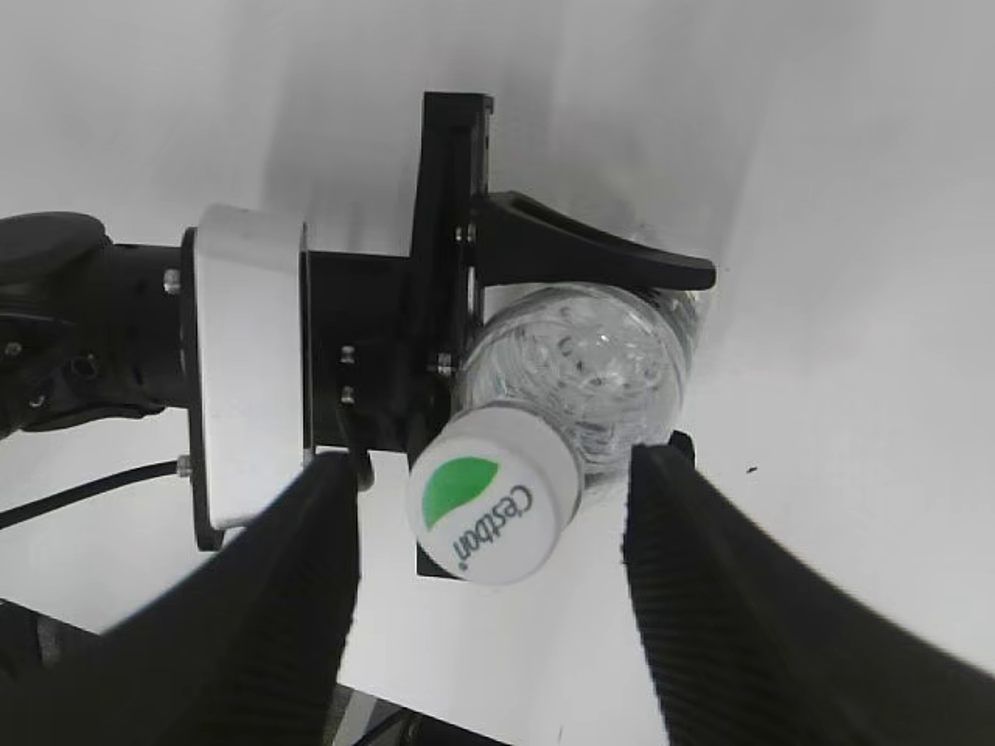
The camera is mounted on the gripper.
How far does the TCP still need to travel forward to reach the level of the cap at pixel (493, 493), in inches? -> 0.6 in
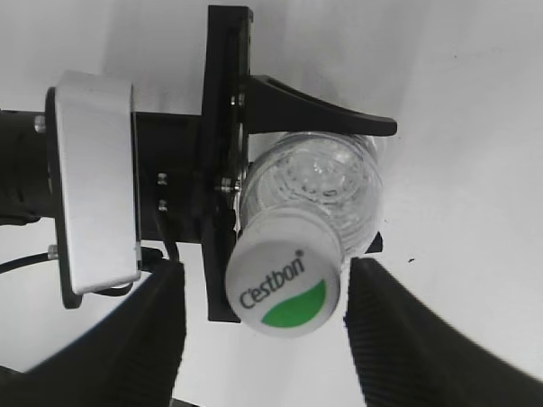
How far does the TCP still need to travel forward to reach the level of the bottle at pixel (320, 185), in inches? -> 2.5 in
